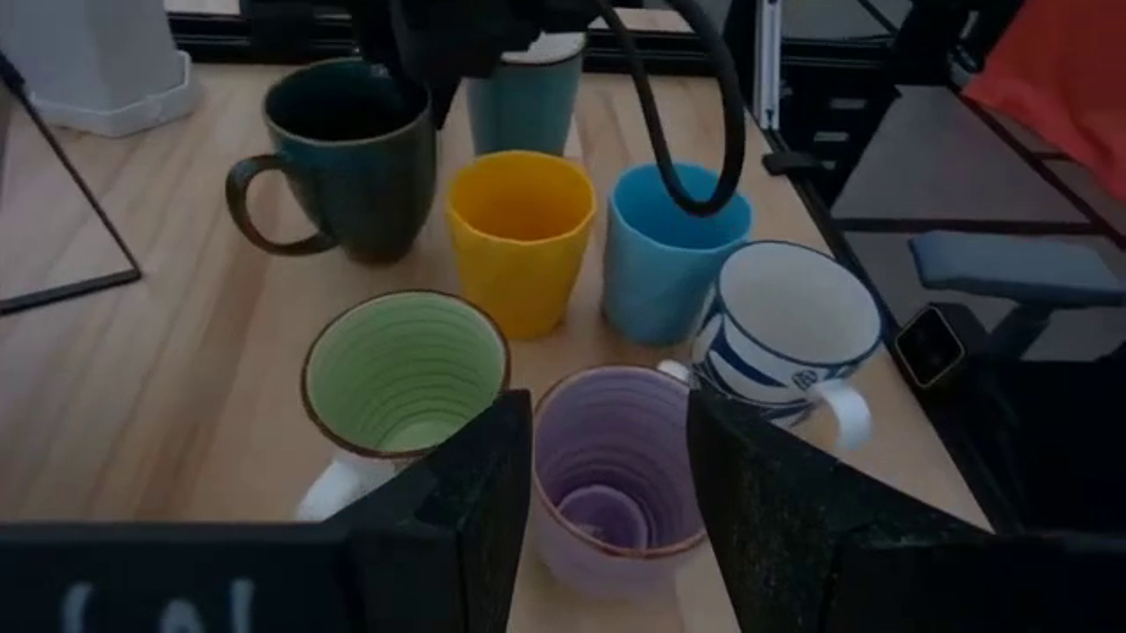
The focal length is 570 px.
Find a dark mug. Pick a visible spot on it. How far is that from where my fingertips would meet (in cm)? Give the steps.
Where the fingertips would meet: pixel (619, 422), depth ≈ 11.0 cm
Dark mug: pixel (349, 123), depth ≈ 37.8 cm
Ahead = object depth − fingertip depth = 37.8 − 11.0 = 26.8 cm
Right of the fingertips ≈ -15.5 cm
Down from the fingertips ≈ -15.1 cm
Distance = √(ahead² + right² + down²) = √(26.8² + (-15.5)² + (-15.1)²) = 34.4 cm
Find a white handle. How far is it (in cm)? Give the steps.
Pixel: (831, 392)
Opposite edges: (827, 380), (861, 444)
Size in pixels = √((861 − 827)² + (444 − 380)²) = 72 px
True size ≈ 3.2 cm
Depth = focal length × true size / size in pixels = 570 × 3.2 / 72 = 25.3 cm
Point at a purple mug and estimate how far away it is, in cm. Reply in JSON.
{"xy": [616, 512], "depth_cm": 31.0}
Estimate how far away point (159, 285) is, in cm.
39.1
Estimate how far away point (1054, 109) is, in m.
2.470
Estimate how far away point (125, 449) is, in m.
0.312
